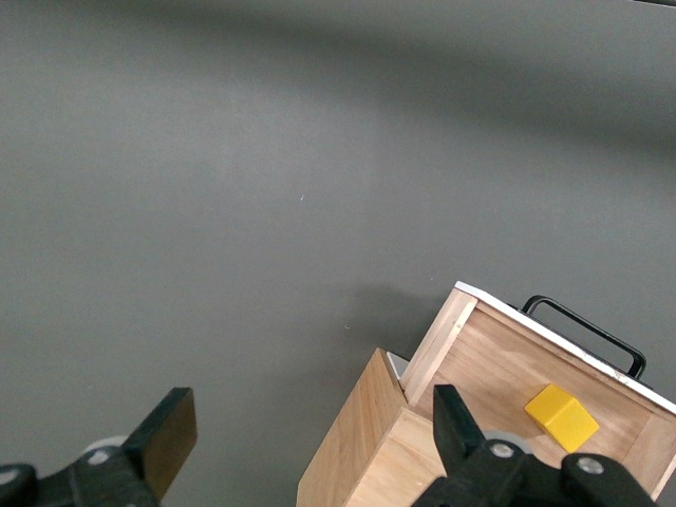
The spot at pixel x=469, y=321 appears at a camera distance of 502 mm.
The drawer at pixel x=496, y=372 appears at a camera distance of 509 mm.
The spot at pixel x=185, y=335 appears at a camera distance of 614 mm.
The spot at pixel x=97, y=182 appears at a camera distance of 585 mm.
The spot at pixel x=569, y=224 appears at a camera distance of 616 mm.
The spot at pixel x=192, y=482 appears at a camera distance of 641 mm.
